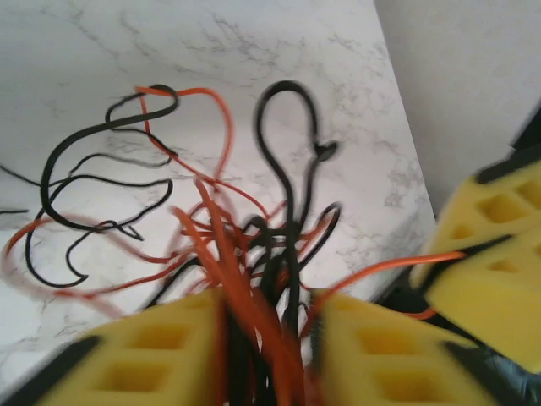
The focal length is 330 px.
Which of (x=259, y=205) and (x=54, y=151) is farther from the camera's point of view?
(x=259, y=205)

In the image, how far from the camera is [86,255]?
0.219 m

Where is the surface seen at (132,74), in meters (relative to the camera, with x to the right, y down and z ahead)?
(-0.109, -0.102, 0.261)

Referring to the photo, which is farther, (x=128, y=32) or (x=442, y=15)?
(x=442, y=15)

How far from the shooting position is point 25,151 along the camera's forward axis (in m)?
0.204

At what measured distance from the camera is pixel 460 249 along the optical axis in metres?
0.088

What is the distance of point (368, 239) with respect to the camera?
46.5cm

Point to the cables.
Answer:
(254, 244)

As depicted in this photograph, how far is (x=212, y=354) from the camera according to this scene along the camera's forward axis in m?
0.068

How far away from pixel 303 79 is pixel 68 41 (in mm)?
266

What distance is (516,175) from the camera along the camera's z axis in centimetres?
10.1

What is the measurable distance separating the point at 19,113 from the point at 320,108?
1.077 feet

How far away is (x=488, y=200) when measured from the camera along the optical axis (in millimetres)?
98

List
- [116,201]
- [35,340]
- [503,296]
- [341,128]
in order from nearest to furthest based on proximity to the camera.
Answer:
[503,296] → [35,340] → [116,201] → [341,128]

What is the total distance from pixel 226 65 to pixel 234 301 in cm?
30.1

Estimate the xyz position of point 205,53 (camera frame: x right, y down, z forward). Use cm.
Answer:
(-6.1, -14.3, 31.5)

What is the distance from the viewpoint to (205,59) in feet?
1.031

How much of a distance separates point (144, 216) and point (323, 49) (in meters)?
0.353
